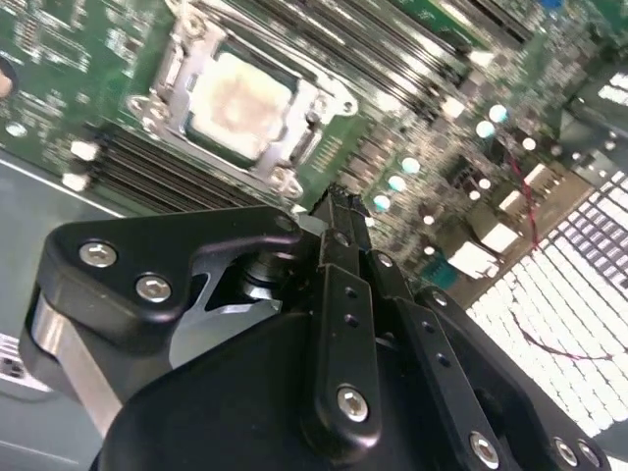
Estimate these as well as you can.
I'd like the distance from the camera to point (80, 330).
2.6 in

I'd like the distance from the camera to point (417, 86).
7.6 in

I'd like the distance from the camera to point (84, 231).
2.9 in

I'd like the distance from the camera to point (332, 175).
8.7 in

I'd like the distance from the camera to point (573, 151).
8.0 in

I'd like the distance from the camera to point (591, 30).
7.1 in

